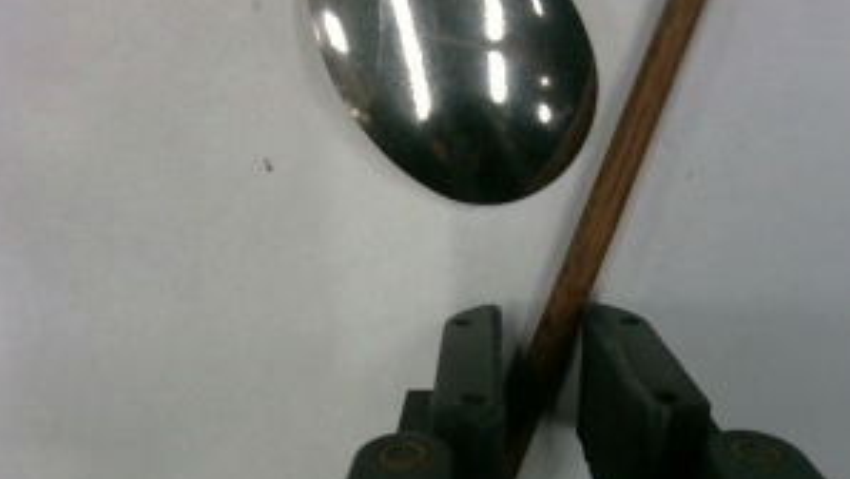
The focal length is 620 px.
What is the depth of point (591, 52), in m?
0.10
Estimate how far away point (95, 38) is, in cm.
9.9
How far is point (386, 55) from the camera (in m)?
0.10
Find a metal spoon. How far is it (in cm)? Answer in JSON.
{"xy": [454, 49], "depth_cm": 9.7}
